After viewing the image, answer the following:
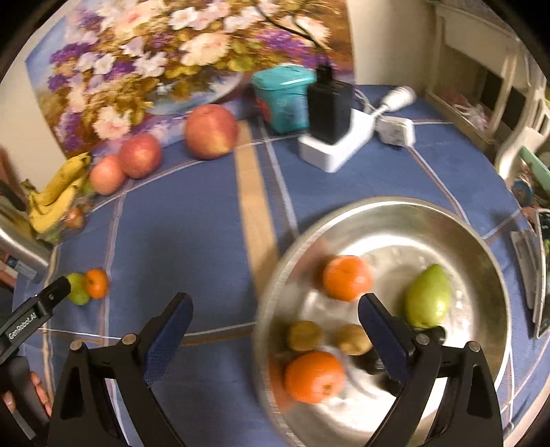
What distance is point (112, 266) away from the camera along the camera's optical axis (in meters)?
0.21

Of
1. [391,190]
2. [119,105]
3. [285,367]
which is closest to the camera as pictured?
[285,367]

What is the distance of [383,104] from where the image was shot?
0.922ft

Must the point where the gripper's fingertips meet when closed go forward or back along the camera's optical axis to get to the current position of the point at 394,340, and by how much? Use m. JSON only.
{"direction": "back", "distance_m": 0.062}

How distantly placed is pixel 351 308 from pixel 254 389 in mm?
104

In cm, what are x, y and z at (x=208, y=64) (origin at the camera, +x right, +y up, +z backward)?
(-10.2, 26.4, -23.3)

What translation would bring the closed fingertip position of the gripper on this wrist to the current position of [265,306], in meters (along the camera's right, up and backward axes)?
(-0.007, -0.012, -0.010)

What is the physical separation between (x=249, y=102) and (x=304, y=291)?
0.31 metres

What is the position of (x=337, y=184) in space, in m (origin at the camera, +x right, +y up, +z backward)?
(0.070, 0.057, -0.221)

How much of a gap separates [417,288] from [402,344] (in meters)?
0.09

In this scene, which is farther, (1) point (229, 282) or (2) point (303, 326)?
(1) point (229, 282)

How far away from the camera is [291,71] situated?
219 millimetres

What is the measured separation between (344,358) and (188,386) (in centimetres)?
13.7

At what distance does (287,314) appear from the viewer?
0.15m

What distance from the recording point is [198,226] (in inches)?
8.52

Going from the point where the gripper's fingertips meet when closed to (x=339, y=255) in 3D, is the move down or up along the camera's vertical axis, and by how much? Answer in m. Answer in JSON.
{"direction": "up", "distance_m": 0.020}

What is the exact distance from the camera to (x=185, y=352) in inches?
6.17

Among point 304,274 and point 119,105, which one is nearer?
point 304,274

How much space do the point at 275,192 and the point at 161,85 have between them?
0.27 meters

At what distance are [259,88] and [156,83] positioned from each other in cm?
17.6

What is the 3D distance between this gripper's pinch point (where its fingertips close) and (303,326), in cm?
3.6

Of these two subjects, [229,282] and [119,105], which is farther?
[119,105]

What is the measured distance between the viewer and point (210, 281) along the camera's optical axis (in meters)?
0.19

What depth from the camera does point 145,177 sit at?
0.28 meters

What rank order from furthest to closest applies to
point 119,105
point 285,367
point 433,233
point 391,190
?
point 119,105, point 391,190, point 433,233, point 285,367

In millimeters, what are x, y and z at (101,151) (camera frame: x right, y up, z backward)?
(-333, 164, -280)

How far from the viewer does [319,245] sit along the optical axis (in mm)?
163
